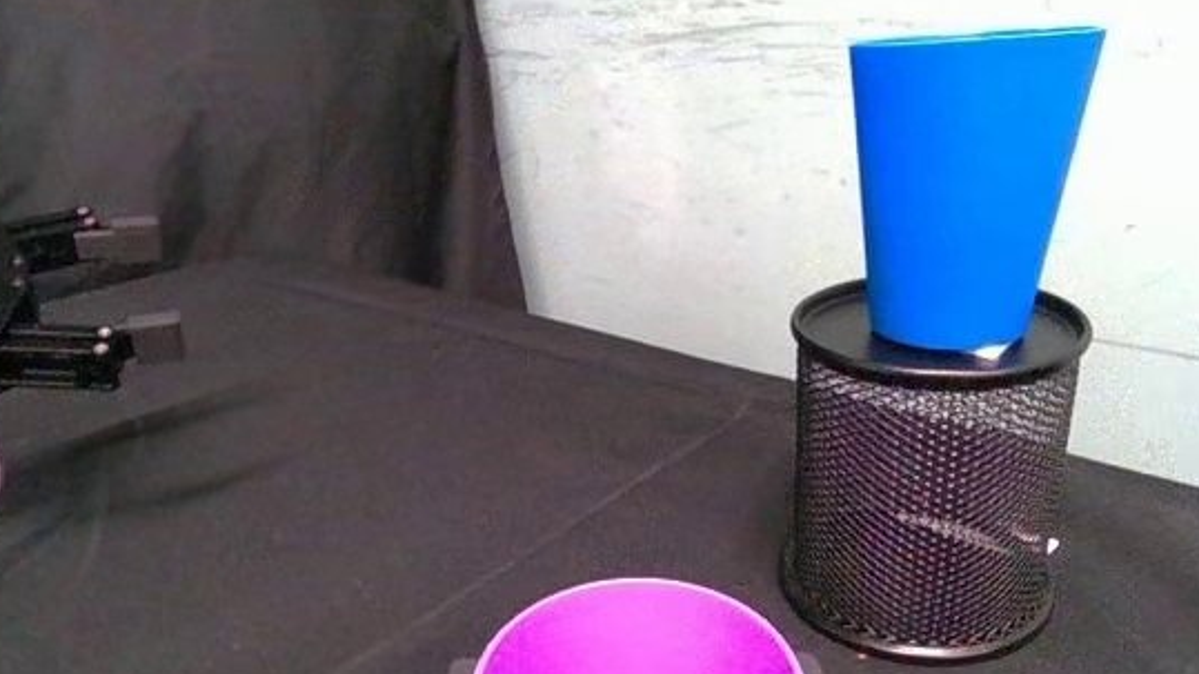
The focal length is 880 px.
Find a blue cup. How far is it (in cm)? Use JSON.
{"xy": [968, 119], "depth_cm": 21.5}
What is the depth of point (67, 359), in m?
0.324
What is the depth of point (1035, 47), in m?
0.206
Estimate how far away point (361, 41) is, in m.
0.852
